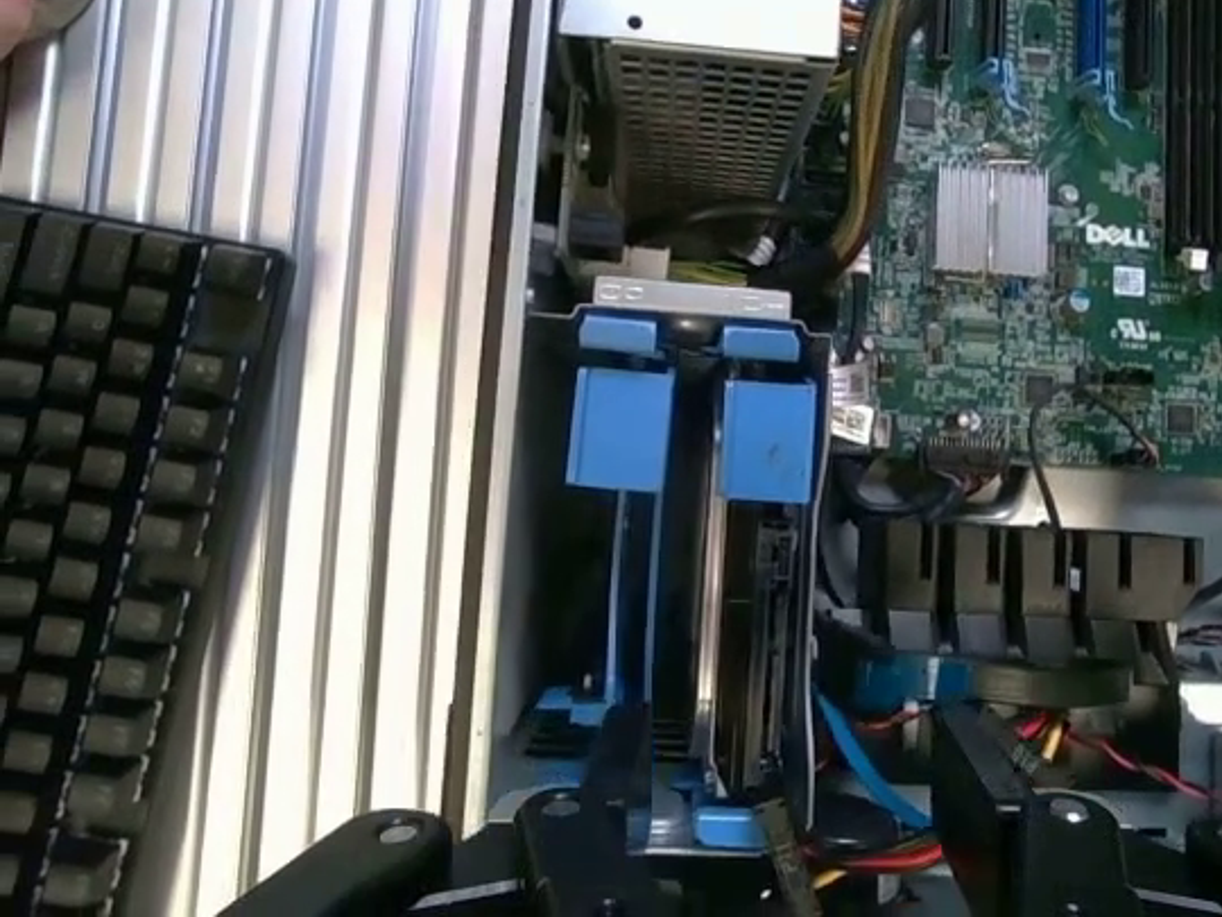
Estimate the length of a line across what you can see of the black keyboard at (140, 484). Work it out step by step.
Physical size: about 21.0 cm
Edges: (140, 227), (140, 832)
Size in the image = 832 - 227 = 605 px
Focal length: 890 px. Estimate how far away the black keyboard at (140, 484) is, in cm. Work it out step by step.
Depth = focal length * physical size / size in the image = 890 * 21.0 / 605 = 30.9 cm
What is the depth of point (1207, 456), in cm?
34.4
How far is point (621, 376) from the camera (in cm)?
19.5
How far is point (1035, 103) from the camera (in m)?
0.351
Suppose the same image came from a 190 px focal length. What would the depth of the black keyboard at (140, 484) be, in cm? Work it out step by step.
Depth = focal length * physical size / size in the image = 190 * 21.0 / 605 = 6.6 cm
